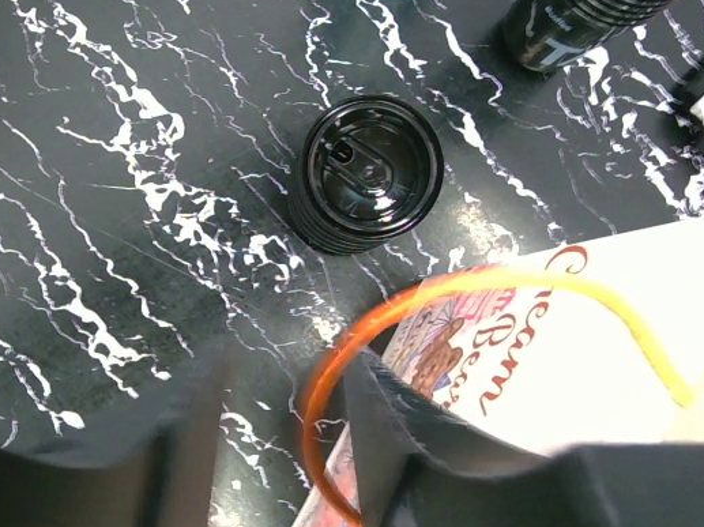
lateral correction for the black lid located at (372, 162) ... right
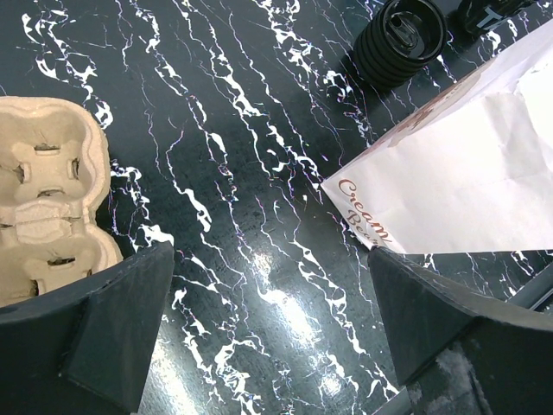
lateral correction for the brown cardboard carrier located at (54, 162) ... left
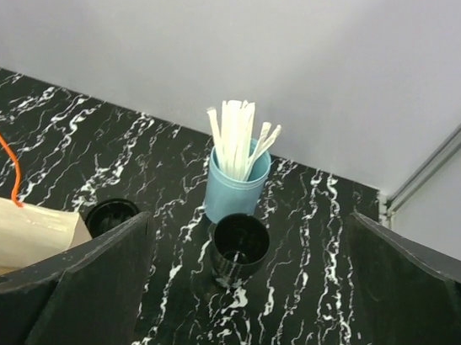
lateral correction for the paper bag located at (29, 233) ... left
